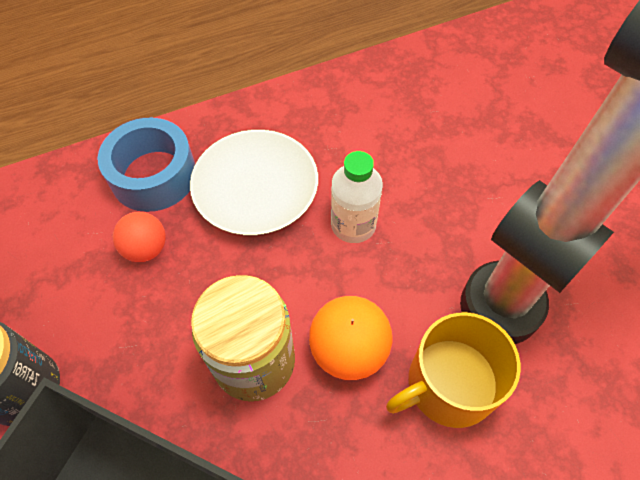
Estimate the real-world distance between the surface at (306, 315) and the mug at (460, 371). Report lengths in meters.
About 0.172 m
Estimate the real-world distance between the bottle at (355, 198) and the surface at (498, 378). Report lengths in meters.
About 0.232 m
Estimate the real-world distance between the ball at (139, 237) and the surface at (231, 180). Report lengths in meters.
About 0.145 m
Estimate the real-world distance between the surface at (321, 413) and the surface at (23, 400). Report lengths in meters.
About 0.281 m
Estimate the real-world distance between the surface at (431, 439) and the surface at (11, 401). Report lengths in meters.
About 0.394 m
